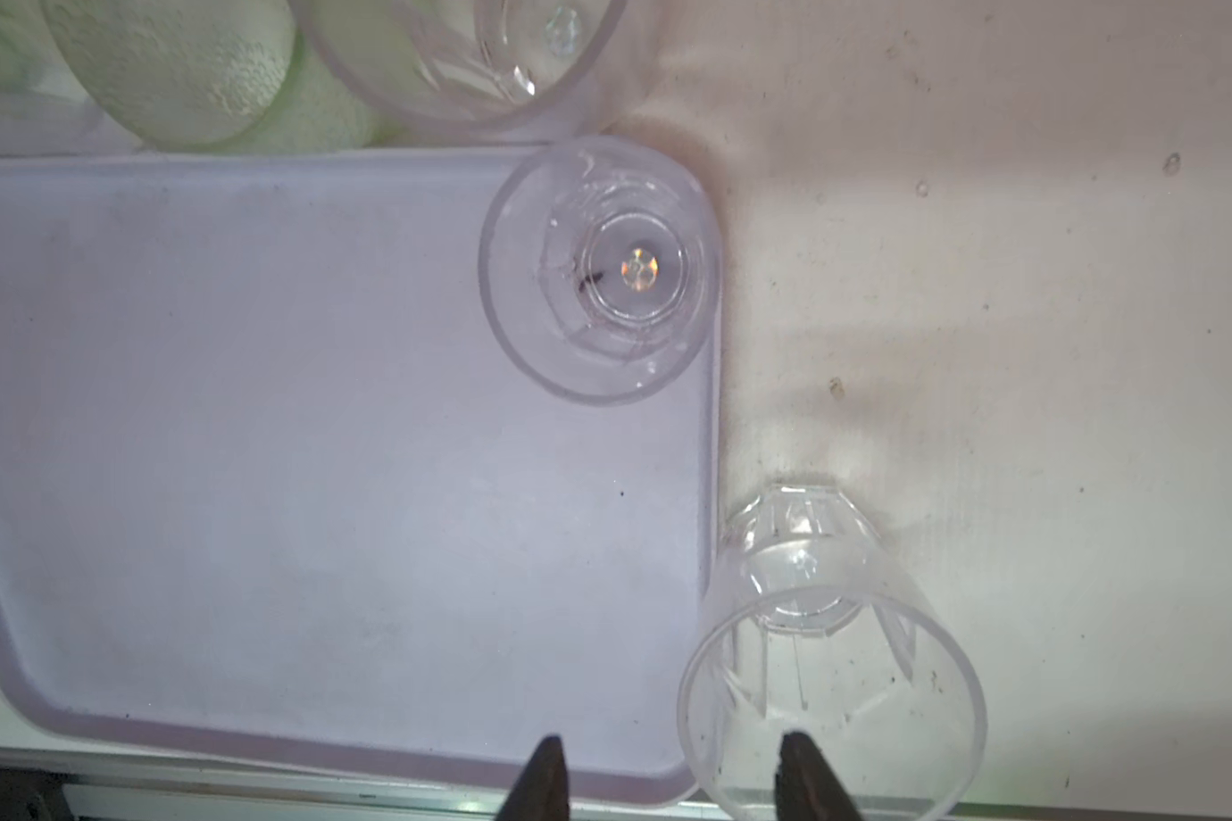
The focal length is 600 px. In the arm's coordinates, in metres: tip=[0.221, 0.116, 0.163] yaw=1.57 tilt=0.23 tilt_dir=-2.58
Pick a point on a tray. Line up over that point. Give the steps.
Tray: at (296, 544)
Spot straight below the gripper: (721, 455)
Error right in the image ≈ -0.200 m
Error up in the image ≈ -0.052 m
Image right, in the arm's axes = (cos(yaw), sin(yaw)) = (cos(1.57), sin(1.57)) = (0.001, 1.000)
Image up, in the arm's axes = (-sin(yaw), cos(yaw)) = (-1.000, 0.001)
Move = error right × image right + error up × image up = -0.200 × (0.001, 1.000) + (-0.052) × (-1.000, 0.001) = (0.052, -0.200) m
Goal = tip + move = (0.221, 0.116) + (0.052, -0.200) = (0.273, -0.084) m
Length of the move = √(0.052² + (-0.200)²) = 0.207 m
Lined up before moving (within 0.02 m)? 0.207 ≥ 0.02, so no
